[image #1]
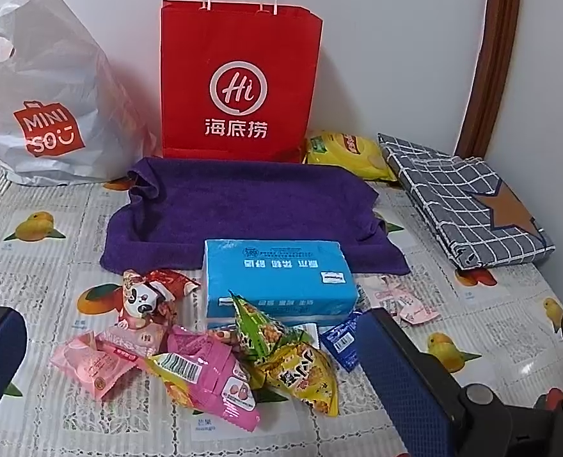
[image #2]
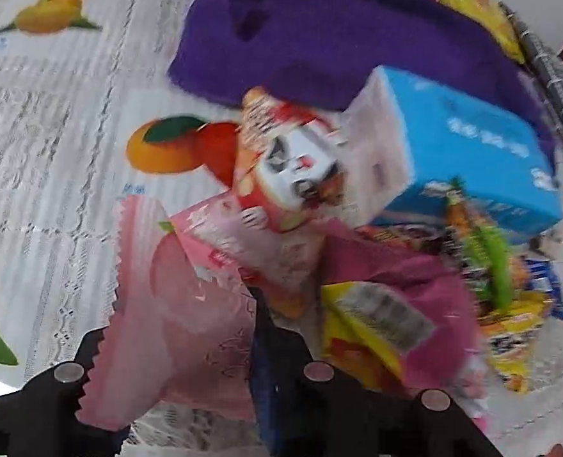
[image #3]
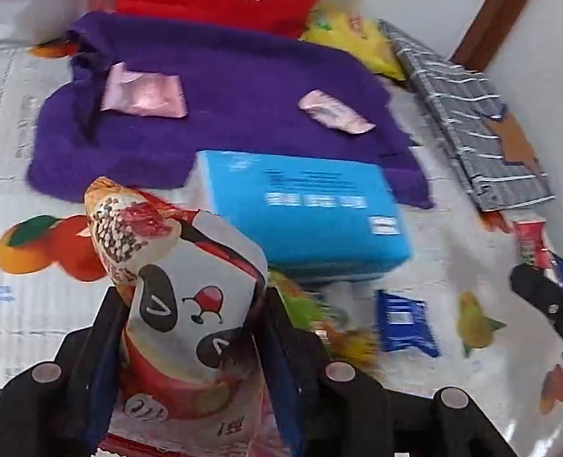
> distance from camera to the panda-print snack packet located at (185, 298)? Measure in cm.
Roughly 9.0 cm.
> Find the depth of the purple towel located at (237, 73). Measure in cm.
40.9 cm, roughly.
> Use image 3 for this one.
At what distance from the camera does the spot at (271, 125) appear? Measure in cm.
Roughly 38.1 cm.
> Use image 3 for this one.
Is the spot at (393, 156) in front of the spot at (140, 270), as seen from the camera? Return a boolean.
false
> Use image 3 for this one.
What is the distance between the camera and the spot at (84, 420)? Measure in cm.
6.2 cm, roughly.
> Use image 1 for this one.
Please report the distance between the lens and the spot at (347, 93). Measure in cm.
73.1 cm, roughly.
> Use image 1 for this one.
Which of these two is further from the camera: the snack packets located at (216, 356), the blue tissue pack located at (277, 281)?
the blue tissue pack
